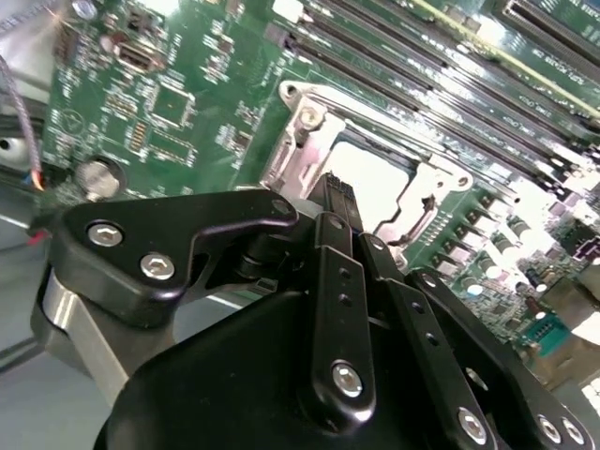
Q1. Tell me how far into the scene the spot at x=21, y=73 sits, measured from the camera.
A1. It's 175 mm away.

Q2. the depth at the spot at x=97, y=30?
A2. It's about 151 mm away.

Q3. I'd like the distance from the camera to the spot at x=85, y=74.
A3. Close to 160 mm.

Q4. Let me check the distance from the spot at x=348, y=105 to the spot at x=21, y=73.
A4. About 156 mm apart.

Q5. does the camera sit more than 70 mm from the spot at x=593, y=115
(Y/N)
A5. Y

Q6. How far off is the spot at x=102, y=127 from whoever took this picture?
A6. It's 172 mm away.

